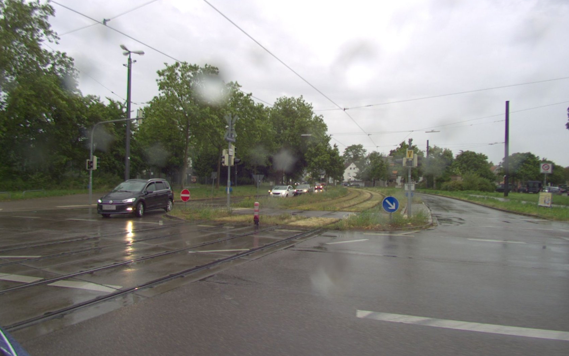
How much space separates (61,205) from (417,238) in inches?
871

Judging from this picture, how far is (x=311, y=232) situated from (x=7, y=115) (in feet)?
94.0

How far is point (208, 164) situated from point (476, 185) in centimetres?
4617

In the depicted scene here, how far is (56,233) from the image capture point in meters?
10.0

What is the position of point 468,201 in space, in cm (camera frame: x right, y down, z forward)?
(1879, 233, 3510)

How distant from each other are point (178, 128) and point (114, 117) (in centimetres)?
982

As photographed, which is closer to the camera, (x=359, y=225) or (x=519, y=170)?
(x=359, y=225)

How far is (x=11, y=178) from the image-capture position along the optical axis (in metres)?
31.0

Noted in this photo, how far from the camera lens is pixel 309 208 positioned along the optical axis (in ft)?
73.9

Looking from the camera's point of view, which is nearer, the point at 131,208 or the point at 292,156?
the point at 131,208

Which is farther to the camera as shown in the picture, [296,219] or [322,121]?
[322,121]

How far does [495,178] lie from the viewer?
2497 inches

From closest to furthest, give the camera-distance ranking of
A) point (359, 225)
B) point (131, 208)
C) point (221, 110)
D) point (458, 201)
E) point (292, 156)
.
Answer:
point (359, 225) → point (131, 208) → point (221, 110) → point (458, 201) → point (292, 156)

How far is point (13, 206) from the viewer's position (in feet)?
64.9

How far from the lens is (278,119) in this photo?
56.4 meters

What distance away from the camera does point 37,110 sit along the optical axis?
22855 mm

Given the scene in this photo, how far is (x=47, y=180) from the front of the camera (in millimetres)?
29385

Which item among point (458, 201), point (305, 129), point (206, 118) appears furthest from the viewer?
point (305, 129)

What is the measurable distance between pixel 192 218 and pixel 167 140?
105 ft

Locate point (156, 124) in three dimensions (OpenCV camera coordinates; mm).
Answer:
(-11858, -4818, 30655)

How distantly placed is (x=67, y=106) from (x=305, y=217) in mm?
20922

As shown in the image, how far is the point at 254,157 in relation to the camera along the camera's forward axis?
5268 cm

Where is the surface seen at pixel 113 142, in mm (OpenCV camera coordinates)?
(-18477, -3772, 35667)
